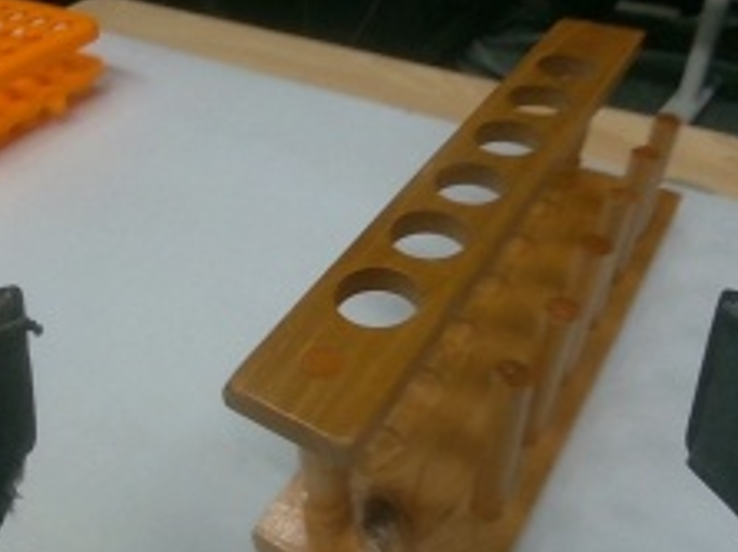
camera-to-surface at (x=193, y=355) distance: 28.8 centimeters.
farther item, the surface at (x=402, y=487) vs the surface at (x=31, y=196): The surface at (x=31, y=196).
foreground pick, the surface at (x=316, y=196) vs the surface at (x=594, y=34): The surface at (x=594, y=34).
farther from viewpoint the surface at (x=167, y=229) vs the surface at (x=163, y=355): The surface at (x=167, y=229).
